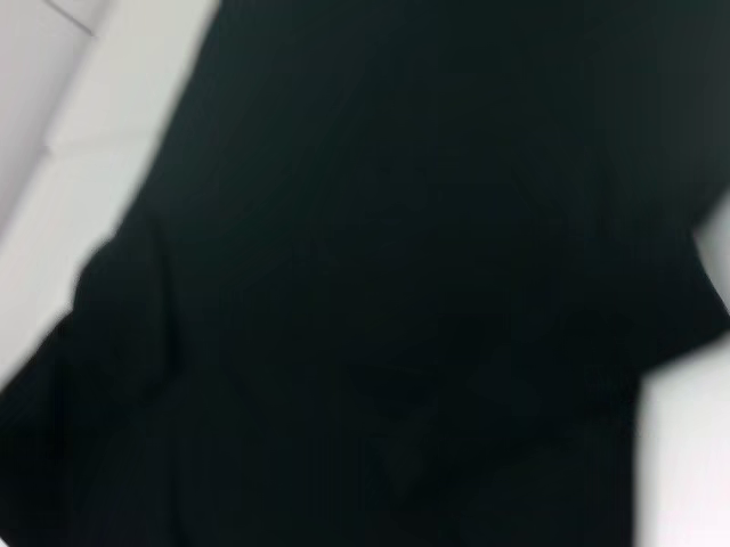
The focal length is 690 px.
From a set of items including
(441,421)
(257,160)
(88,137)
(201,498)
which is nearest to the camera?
(441,421)

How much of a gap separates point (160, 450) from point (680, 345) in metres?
0.345

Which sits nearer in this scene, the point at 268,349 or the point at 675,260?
the point at 675,260

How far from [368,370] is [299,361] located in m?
0.058

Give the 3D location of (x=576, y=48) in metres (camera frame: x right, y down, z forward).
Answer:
(0.118, -0.131, 0.402)

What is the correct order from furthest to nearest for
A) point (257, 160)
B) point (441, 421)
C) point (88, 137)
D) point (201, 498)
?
point (88, 137) > point (257, 160) > point (201, 498) > point (441, 421)

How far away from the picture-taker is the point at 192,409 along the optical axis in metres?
0.479

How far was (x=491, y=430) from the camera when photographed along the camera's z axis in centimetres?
33.8

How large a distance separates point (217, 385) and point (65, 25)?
24.71 inches

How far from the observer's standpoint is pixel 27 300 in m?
0.703

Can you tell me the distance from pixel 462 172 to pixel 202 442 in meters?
0.244

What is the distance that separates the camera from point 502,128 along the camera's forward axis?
411 mm

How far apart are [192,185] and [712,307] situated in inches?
17.13

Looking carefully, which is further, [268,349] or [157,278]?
[157,278]

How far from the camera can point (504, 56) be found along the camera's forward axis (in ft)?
1.424

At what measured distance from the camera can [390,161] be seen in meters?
0.459

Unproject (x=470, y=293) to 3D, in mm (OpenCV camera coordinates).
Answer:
(54, 10, 377)

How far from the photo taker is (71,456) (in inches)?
21.30

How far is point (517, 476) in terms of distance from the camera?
322mm

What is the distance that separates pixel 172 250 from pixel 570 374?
0.365 m

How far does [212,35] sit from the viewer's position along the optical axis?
27.60 inches

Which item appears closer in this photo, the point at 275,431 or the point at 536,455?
the point at 536,455

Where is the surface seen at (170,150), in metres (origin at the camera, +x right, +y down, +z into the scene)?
(-0.189, -0.117, 0.652)
